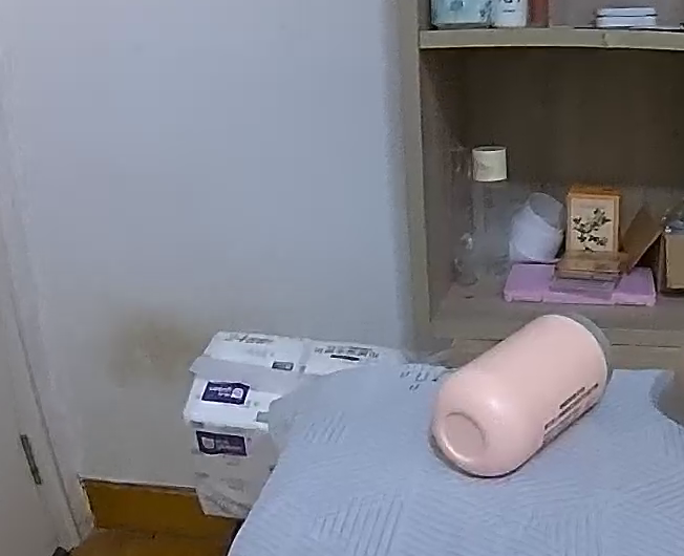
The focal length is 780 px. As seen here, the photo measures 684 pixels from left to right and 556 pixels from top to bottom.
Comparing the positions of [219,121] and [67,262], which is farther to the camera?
[67,262]

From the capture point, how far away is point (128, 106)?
1291 mm

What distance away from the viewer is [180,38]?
1229mm

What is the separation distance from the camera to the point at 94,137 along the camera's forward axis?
132.9 centimetres

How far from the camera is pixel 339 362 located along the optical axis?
3.554ft

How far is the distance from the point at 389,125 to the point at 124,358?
0.676m

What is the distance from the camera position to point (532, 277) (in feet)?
3.027

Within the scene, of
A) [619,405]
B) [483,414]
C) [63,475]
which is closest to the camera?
[483,414]

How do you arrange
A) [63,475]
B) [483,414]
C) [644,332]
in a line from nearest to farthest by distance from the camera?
[483,414], [644,332], [63,475]

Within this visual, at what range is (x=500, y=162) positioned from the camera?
91.8 cm

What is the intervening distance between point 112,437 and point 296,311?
1.695 feet

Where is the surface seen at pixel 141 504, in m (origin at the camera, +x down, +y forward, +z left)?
(0.453, 1.565, 0.437)

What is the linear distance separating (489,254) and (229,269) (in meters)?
0.524

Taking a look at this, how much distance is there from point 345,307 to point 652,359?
24.42 inches

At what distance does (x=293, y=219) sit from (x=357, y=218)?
0.354ft

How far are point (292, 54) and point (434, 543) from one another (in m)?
0.961

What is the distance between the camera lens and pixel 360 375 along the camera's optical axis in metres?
0.552

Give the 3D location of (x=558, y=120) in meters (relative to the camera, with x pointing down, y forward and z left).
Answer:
(-0.217, 1.009, -0.281)

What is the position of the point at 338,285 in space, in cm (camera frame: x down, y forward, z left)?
(1.2, 128.5, 0.6)

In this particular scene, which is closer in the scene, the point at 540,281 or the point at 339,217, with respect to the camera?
the point at 540,281

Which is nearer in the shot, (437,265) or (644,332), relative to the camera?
(644,332)

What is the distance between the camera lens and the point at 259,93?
1220 mm

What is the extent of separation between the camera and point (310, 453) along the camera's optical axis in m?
0.455
